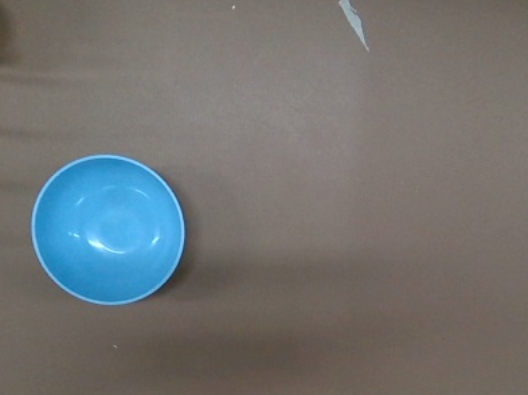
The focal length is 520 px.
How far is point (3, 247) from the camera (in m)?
0.510
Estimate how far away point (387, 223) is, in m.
0.529
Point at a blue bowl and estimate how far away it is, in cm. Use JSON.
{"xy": [106, 223], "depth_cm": 50.2}
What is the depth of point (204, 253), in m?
0.523
